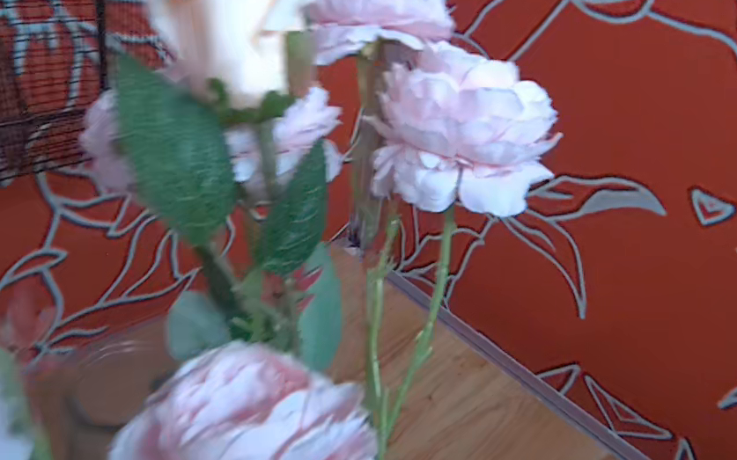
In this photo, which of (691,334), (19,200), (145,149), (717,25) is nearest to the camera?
(145,149)

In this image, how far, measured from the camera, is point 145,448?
18.2 centimetres

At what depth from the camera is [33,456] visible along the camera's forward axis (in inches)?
7.37

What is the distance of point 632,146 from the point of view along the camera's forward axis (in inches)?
23.89

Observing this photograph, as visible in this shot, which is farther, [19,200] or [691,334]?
[691,334]

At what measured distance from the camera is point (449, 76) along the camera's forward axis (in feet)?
0.682

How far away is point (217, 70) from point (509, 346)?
0.705 metres

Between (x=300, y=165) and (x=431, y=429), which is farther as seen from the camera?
(x=431, y=429)

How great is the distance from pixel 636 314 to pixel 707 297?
8.3 cm

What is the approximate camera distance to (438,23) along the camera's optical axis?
230 millimetres

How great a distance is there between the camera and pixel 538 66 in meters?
0.657

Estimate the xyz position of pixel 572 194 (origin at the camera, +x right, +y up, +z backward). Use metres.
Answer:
(0.239, 0.041, -0.675)

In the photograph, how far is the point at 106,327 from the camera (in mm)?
698

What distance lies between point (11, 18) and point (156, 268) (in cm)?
30.7

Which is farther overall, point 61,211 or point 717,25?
point 61,211

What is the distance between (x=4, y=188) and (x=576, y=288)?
1.997ft

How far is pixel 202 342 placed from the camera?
0.739 ft

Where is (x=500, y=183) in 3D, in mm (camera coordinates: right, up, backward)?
(48, 17, -211)

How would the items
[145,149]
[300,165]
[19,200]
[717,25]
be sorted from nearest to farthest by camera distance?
[145,149]
[300,165]
[717,25]
[19,200]

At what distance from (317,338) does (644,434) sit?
59.1cm

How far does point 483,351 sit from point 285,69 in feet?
2.047

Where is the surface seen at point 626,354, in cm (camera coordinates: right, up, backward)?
(30.0, -13.1, -68.3)

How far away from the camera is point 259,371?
18.8 centimetres
